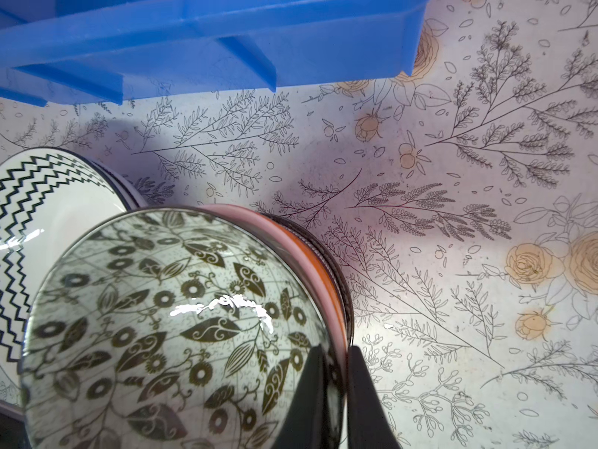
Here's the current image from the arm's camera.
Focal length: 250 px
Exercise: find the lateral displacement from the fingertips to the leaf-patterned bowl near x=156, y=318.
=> Probably 93 mm left.
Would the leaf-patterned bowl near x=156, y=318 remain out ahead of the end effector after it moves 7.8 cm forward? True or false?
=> False.
